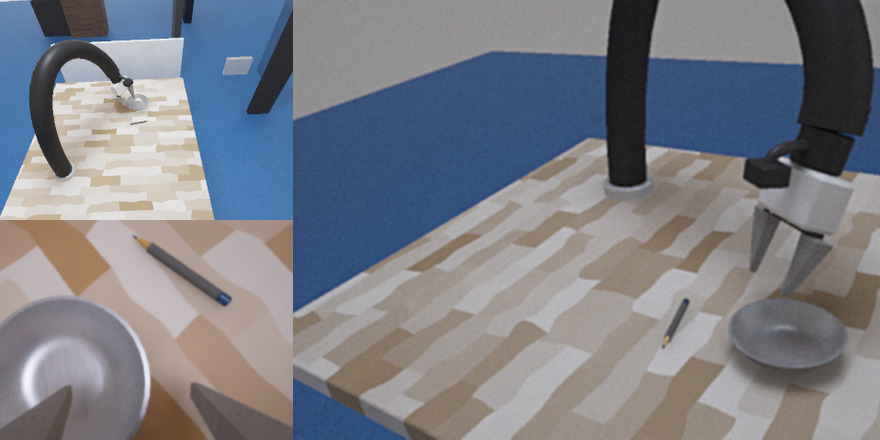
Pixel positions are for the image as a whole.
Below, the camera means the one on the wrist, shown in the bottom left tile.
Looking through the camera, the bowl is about 0.18 m away.
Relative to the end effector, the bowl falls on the left.
